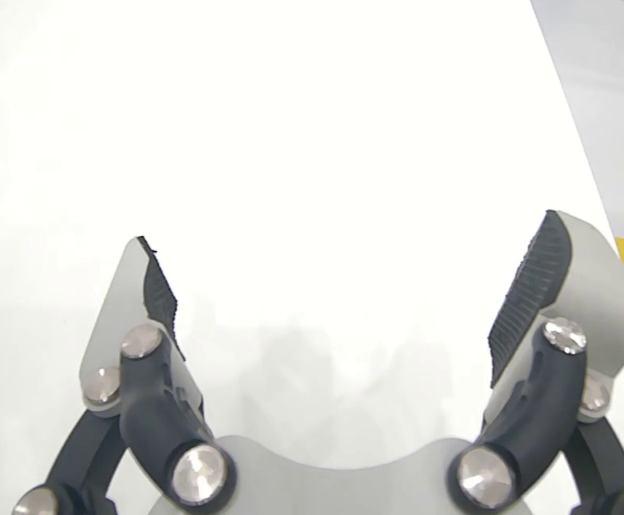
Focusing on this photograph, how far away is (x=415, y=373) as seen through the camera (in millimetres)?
191

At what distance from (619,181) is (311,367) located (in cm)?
138.1

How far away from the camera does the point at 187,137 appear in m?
0.245

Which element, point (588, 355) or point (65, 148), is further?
point (65, 148)

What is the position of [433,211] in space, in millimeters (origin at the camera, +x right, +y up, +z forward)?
(71, 25, 228)

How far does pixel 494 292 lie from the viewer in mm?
208

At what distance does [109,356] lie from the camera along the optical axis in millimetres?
90

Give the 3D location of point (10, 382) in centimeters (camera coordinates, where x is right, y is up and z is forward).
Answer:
(-13.0, -5.4, 18.7)

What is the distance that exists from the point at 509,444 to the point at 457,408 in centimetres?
13.0

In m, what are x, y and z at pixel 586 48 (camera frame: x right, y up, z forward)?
(1.099, 0.821, 1.331)

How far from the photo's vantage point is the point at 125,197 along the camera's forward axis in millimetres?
226

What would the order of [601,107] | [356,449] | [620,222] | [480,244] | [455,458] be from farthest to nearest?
[601,107], [620,222], [480,244], [356,449], [455,458]

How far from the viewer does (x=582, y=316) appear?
7.6 centimetres

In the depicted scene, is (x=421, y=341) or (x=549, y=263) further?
(x=421, y=341)

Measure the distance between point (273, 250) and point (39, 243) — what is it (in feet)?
0.390

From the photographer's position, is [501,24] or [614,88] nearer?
[501,24]

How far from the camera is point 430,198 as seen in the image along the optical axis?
23.2cm

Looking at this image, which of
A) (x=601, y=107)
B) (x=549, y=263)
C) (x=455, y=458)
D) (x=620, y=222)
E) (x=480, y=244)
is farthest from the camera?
(x=601, y=107)

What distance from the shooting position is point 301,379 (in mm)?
190

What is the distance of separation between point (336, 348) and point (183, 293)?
3.14 inches

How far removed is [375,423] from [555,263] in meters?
0.125

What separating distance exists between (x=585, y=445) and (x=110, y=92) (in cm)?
30.1

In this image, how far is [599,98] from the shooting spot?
1.244 m
